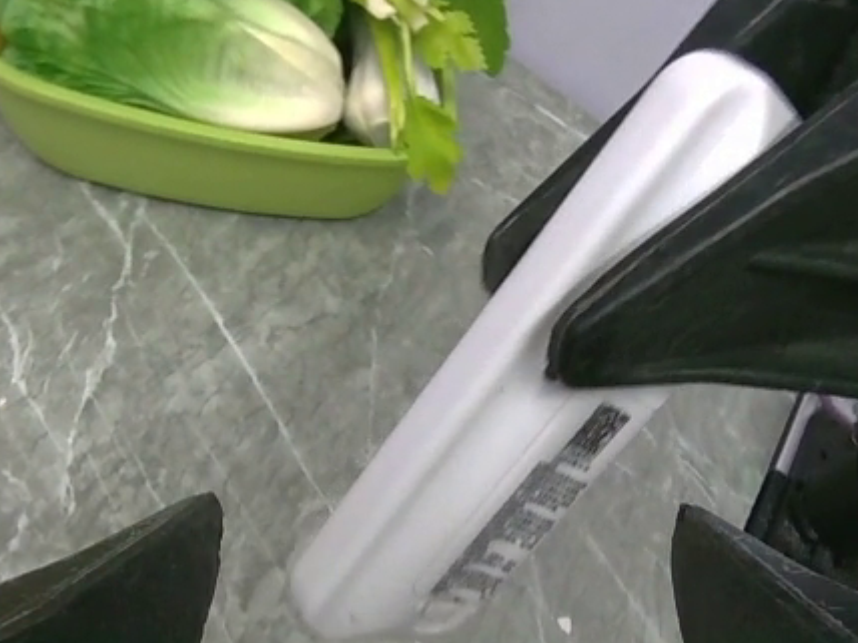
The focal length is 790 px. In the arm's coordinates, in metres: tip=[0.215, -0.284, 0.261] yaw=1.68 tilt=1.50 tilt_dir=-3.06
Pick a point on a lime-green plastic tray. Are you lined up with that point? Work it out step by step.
Lime-green plastic tray: pixel (111, 143)
Where the gripper would land if lowered straight down: (445, 520)
Offset right in the picture ~ -0.138 m
Offset up in the picture ~ 0.288 m
Picture right, in the arm's axes = (cos(yaw), sin(yaw)) = (cos(1.68), sin(1.68)) = (-0.109, 0.994)
Picture up, in the arm's axes = (-sin(yaw), cos(yaw)) = (-0.994, -0.109)
Move = offset right * picture right + offset up * picture up = -0.138 * (-0.109, 0.994) + 0.288 * (-0.994, -0.109) = (-0.271, -0.169) m
New position = tip + move = (0.215, -0.284) + (-0.271, -0.169) = (-0.056, -0.453) m
Distance to move = sqrt((-0.271)**2 + (-0.169)**2) = 0.319 m
Lined up (within 0.02 m)? 0.319 >= 0.02, so no
